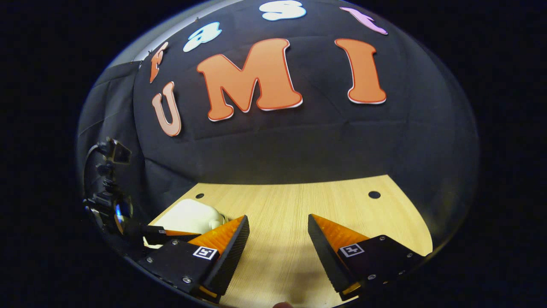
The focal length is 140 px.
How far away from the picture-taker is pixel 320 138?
436 millimetres

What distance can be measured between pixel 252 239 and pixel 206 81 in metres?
0.63

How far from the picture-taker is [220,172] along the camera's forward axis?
0.62 metres

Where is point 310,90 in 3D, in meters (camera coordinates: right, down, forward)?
(0.107, -0.225, 0.353)

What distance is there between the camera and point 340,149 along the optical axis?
447mm

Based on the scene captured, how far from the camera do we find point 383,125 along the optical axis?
35.4cm

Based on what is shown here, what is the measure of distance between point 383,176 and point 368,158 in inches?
6.30

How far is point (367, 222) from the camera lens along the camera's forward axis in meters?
0.30

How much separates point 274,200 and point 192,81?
0.64m

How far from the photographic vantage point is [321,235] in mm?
97

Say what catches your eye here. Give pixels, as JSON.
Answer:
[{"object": "suitcase", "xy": [189, 216]}]

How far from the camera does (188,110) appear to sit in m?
0.45

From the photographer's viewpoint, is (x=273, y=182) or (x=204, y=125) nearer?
(x=204, y=125)

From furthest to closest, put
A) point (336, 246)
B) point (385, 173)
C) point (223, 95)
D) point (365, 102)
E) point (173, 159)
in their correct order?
point (173, 159) > point (385, 173) > point (223, 95) > point (365, 102) > point (336, 246)

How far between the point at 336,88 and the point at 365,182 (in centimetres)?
43.1

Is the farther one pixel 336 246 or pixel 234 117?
pixel 234 117

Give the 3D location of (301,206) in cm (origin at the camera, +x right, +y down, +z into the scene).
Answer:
(9.7, 19.5, 45.4)

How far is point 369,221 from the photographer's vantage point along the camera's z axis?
30.6 centimetres
